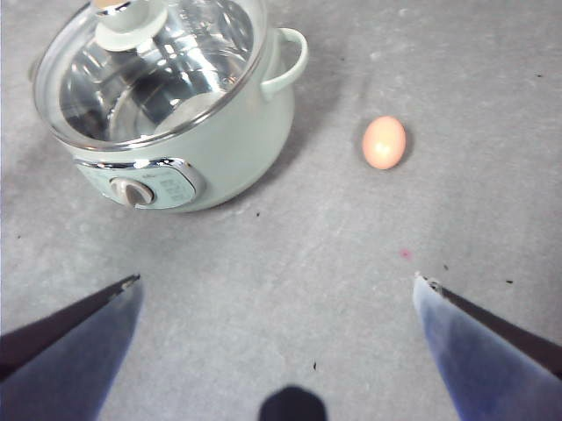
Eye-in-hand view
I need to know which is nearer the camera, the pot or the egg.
pot
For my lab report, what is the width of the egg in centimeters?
4.5
